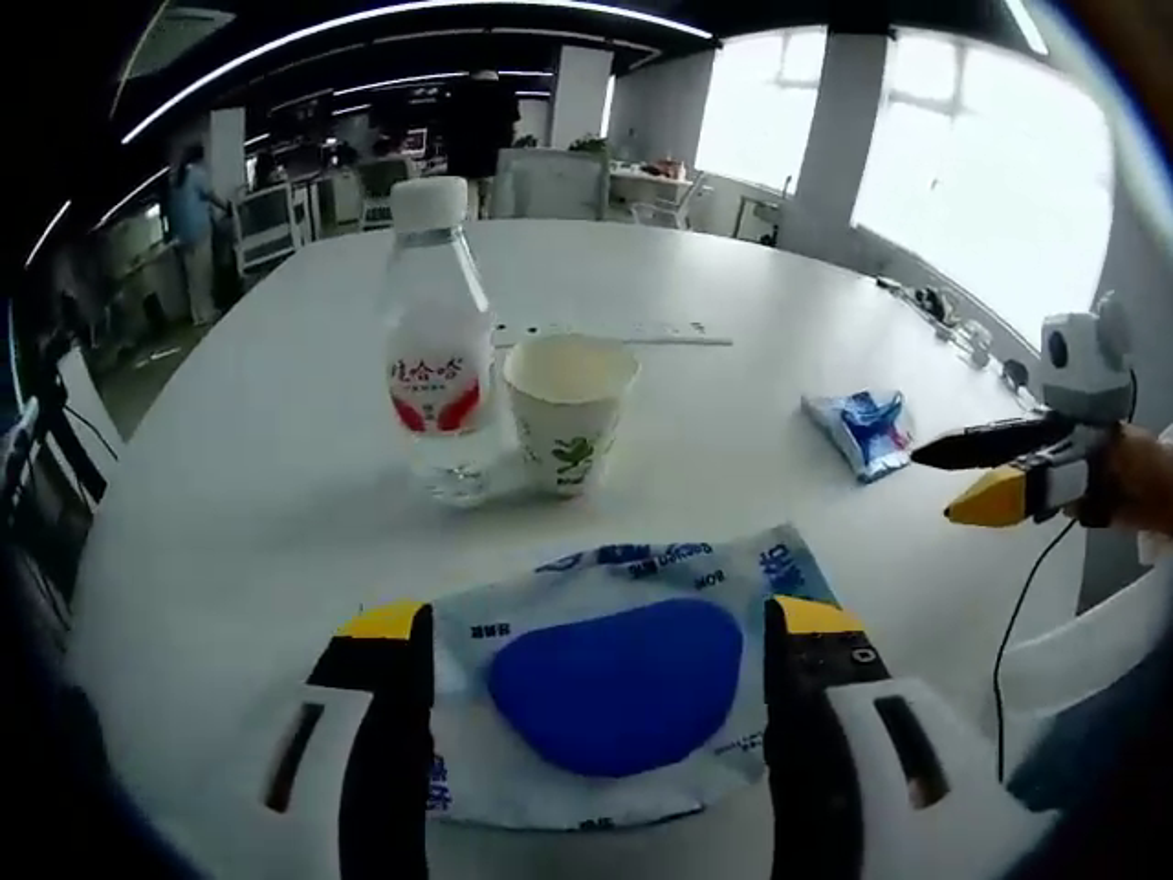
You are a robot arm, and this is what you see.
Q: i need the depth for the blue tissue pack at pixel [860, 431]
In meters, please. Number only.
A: 0.300
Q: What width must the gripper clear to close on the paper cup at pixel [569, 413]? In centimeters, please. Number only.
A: 6.2
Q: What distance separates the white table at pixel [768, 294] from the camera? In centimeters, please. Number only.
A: 60.6
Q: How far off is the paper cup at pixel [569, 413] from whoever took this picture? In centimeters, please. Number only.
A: 18.3
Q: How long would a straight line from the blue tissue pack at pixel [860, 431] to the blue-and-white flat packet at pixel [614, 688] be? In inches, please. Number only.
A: 12.1
